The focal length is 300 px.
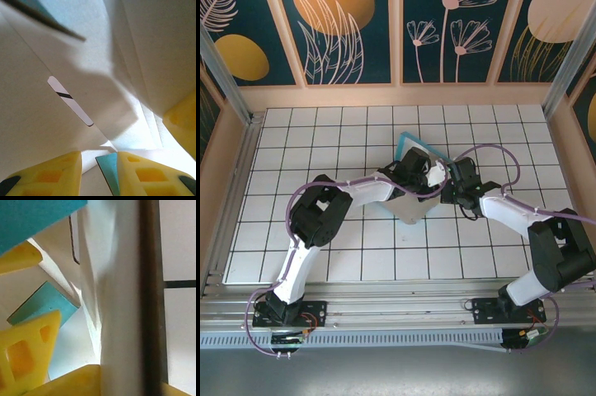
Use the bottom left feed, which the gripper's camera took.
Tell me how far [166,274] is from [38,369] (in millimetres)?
86

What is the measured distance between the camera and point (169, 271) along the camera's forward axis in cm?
15.7

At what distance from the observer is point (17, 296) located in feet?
0.557

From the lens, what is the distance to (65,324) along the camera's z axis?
164mm

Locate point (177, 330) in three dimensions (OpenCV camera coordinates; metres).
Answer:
(0.041, 0.016, 0.154)

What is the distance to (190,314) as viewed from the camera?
0.154m

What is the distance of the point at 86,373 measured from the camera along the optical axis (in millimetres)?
86

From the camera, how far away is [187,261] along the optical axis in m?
0.156

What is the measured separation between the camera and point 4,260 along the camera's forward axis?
0.345 ft

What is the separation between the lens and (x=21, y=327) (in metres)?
0.104

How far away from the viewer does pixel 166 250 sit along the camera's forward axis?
0.158 metres

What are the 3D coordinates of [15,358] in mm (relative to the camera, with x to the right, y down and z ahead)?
(-28, 20, 102)

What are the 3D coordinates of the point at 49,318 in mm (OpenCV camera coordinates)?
(-19, 8, 116)
